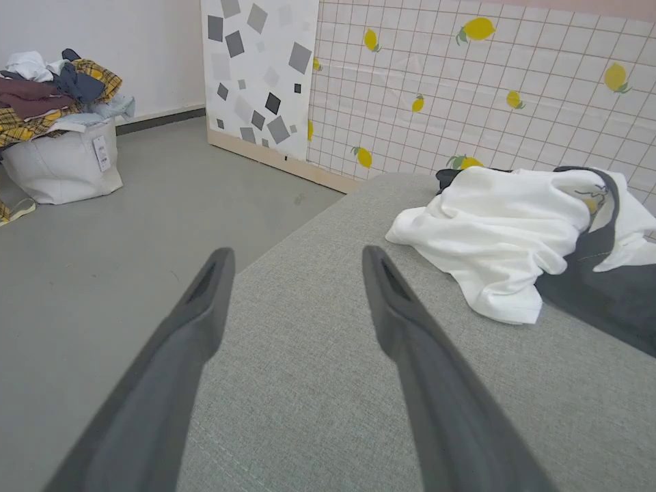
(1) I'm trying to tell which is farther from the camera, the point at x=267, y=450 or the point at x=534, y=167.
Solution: the point at x=534, y=167
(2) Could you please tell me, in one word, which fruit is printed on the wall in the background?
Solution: Lemon
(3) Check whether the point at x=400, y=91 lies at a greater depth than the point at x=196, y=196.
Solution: no
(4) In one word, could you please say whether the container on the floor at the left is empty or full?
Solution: Full
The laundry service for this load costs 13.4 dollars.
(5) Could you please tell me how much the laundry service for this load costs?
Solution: 13.4 dollars
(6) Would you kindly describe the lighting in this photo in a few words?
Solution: Bright and even
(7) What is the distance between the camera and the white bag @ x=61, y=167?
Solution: 933 mm
